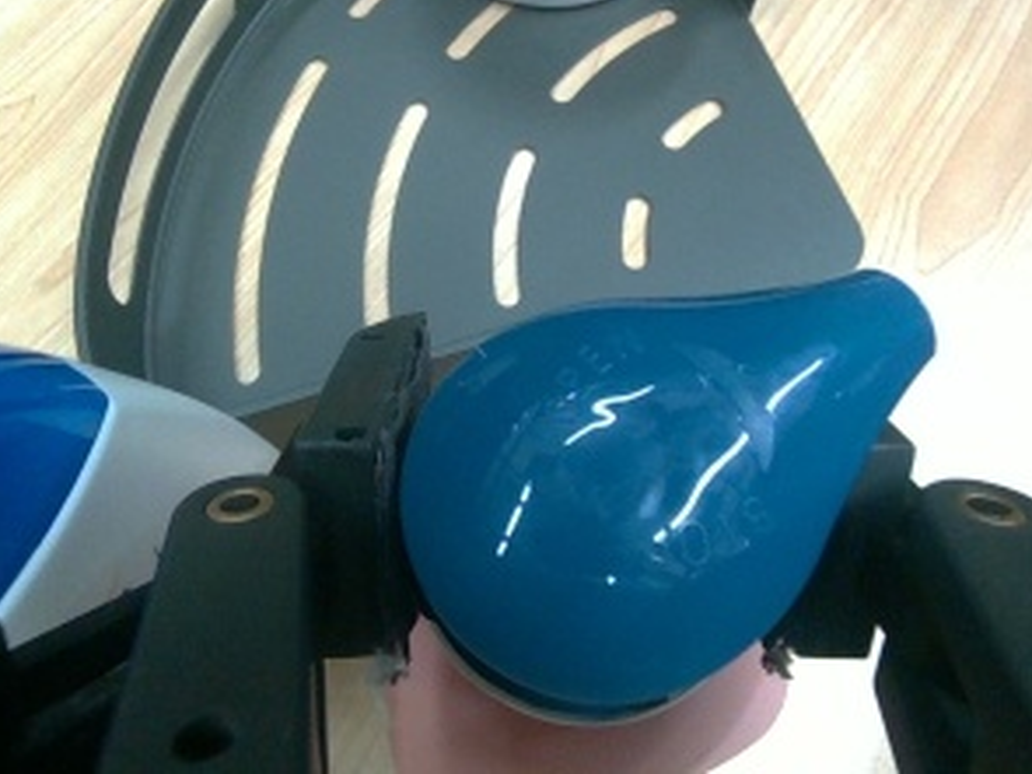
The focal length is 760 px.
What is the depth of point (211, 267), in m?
0.239
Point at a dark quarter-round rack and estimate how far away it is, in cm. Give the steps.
Position in the image: (400, 148)
Opposite edges: (90, 208), (764, 49)
Apparent size = sqrt((764 - 90)^2 + (208 - 49)^2) = 693 px
Physical size ≈ 21.9 cm
Depth = focal length * physical size / apparent size = 760 * 21.9 / 693 = 24.0 cm
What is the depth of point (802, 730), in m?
0.192
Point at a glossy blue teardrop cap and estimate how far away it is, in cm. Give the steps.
Position in the image: (645, 432)
Opposite edges: (403, 536), (851, 482)
Apparent size = sqrt((851 - 403)^2 + (536 - 482)^2) = 451 px
Physical size ≈ 4.7 cm
Depth = focal length * physical size / apparent size = 760 * 4.7 / 451 = 7.9 cm
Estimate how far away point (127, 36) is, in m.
0.271
